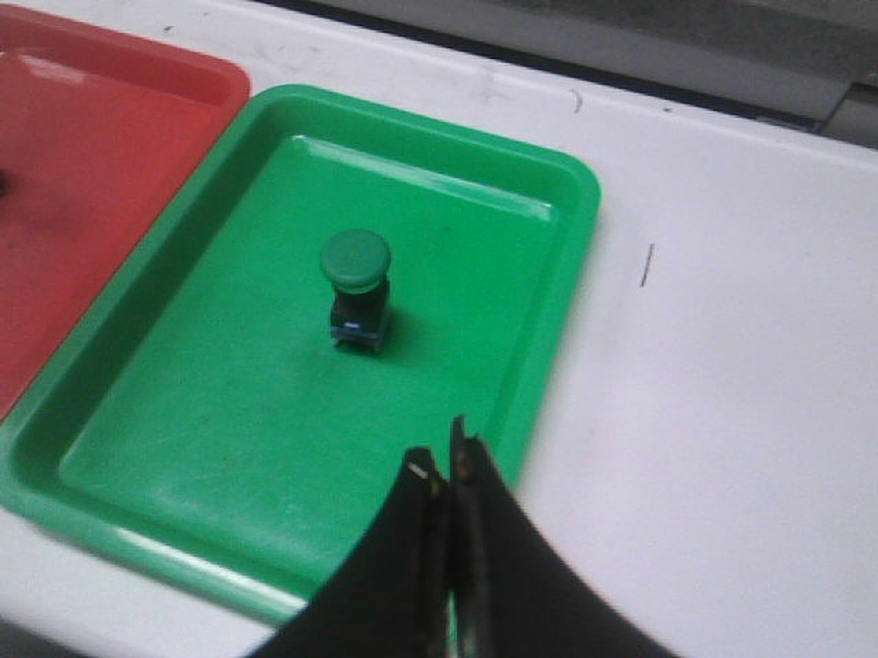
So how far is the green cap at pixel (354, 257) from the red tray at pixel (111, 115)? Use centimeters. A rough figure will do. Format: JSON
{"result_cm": 28}

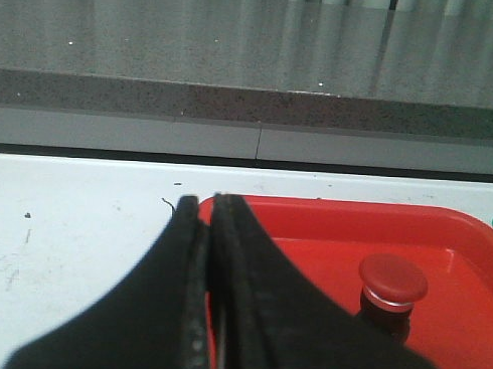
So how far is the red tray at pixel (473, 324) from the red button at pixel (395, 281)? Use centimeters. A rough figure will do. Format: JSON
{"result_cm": 13}

